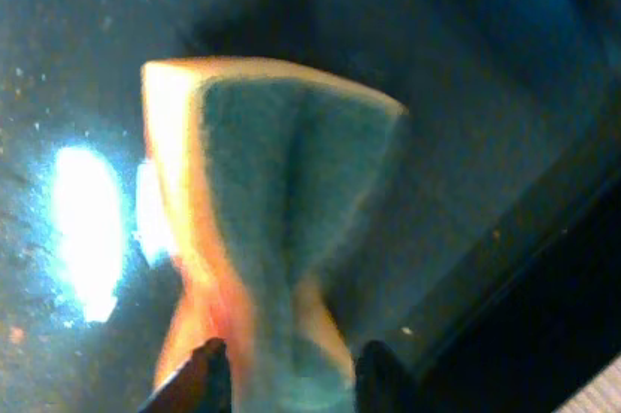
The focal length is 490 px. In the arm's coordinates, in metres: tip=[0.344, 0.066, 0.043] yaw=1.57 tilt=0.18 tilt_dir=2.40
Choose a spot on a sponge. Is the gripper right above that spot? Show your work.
Sponge: pixel (275, 137)
Spot straight below the gripper: (278, 308)
Error right in the picture: about 0.000 m
Error up in the picture: about 0.040 m
Picture right, in the arm's axes = (cos(yaw), sin(yaw)) = (cos(1.57), sin(1.57)) = (0.001, 1.000)
Picture up, in the arm's axes = (-sin(yaw), cos(yaw)) = (-1.000, 0.001)
Move = error right * picture right + error up * picture up = 0.000 * (0.001, 1.000) + 0.040 * (-1.000, 0.001) = (-0.040, 0.000) m
New position = tip + move = (0.344, 0.066) + (-0.040, 0.000) = (0.304, 0.066) m
Distance to move = sqrt((-0.040)^2 + 0.000^2) = 0.040 m
Lined up (within 0.02 m)? 0.040 >= 0.02, so no
